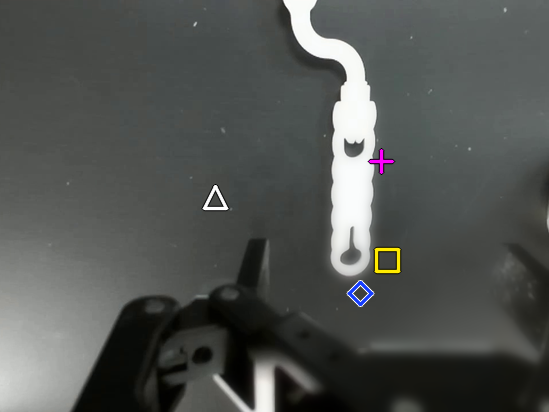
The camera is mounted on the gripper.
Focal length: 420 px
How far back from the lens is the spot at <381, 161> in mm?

approximately 233 mm

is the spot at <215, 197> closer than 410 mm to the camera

yes

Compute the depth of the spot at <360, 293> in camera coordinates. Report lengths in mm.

approximately 254 mm

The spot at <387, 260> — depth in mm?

approximately 248 mm

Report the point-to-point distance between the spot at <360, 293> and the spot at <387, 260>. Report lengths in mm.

approximately 27 mm

